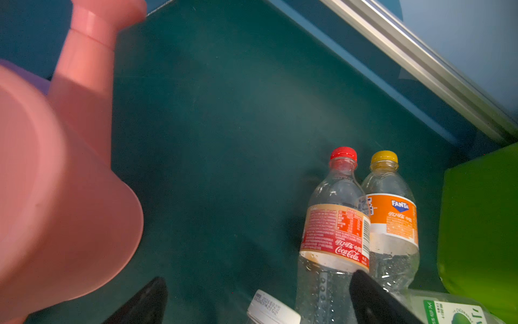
A robot ignoring depth compares the image sizes of the fanta bottle at (394,246) and the pink watering can at (72,220). Would it overestimate or underestimate the true size of the fanta bottle at (394,246) relative to the pink watering can at (72,220)? Answer in JSON.

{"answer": "underestimate"}

If the pink watering can at (72,220) and the fanta bottle at (394,246) traded places, would the pink watering can at (72,220) end up to the left or right of the fanta bottle at (394,246)? Answer in JSON.

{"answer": "right"}

Horizontally speaking, is the fanta bottle at (394,246) between the pink watering can at (72,220) and the left edge of the image? Answer in JSON.

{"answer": "no"}

A robot must reject the incorrect claim about distance to the camera. Which does it reject: the fanta bottle at (394,246) is nearer or the pink watering can at (72,220) is nearer? Answer in JSON.

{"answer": "the fanta bottle is nearer"}

